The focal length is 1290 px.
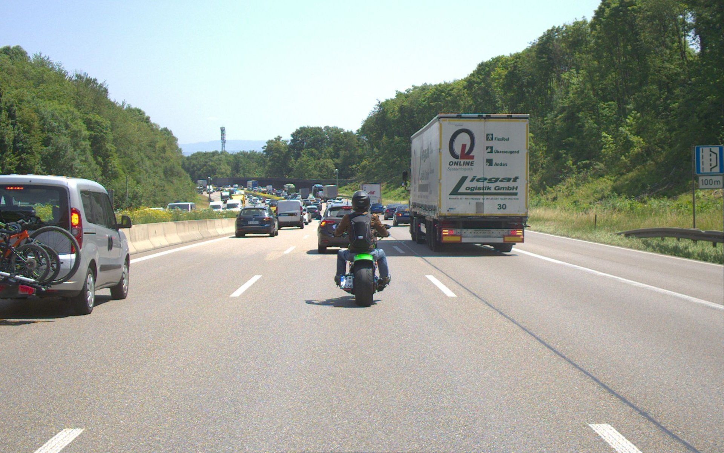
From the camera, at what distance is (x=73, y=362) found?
1195 centimetres

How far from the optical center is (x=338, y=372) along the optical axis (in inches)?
447

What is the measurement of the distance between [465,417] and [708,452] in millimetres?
1810

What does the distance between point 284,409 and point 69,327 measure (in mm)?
6453

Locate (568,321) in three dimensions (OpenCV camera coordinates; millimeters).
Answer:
(2648, 1247, 16376)

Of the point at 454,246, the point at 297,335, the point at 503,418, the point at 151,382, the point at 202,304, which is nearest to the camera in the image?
the point at 503,418

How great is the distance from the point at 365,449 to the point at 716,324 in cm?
922

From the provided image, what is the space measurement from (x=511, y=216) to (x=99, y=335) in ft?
74.5

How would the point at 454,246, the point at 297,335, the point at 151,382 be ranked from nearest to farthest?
the point at 151,382
the point at 297,335
the point at 454,246

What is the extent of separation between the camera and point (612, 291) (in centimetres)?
2164

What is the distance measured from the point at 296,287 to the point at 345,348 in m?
9.14

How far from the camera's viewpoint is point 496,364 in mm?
11964

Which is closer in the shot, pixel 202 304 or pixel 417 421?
pixel 417 421

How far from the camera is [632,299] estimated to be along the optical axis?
19.9 meters

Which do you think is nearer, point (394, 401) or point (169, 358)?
point (394, 401)

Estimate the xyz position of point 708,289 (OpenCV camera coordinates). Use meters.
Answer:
(6.05, 1.16, 22.37)

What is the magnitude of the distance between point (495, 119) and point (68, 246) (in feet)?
70.0

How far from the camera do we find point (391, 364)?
11.9 metres

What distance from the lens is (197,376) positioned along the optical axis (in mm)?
11005

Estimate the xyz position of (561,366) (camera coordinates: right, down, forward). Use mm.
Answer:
(1858, 1322, 11915)

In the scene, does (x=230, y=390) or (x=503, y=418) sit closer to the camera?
(x=503, y=418)

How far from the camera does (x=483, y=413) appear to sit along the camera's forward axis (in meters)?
9.24

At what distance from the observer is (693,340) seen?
46.6 feet
